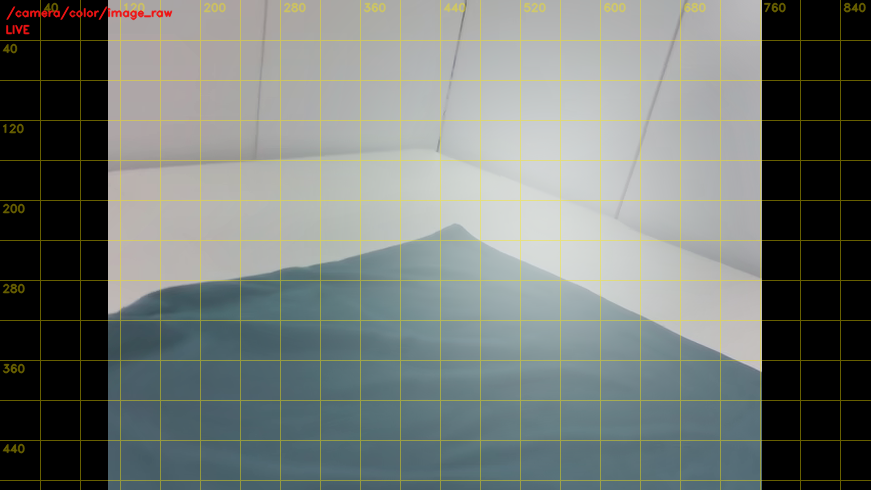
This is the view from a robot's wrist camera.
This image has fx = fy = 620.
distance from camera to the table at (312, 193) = 0.794 metres.
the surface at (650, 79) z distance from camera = 0.887 metres.
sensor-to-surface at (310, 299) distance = 0.511 metres.
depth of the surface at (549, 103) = 1.007 metres.
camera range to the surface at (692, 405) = 0.472 metres.
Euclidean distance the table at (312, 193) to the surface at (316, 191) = 0.012 metres.
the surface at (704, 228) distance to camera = 0.867 metres.
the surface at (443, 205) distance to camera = 0.850 metres.
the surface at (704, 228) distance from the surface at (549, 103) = 0.315 metres.
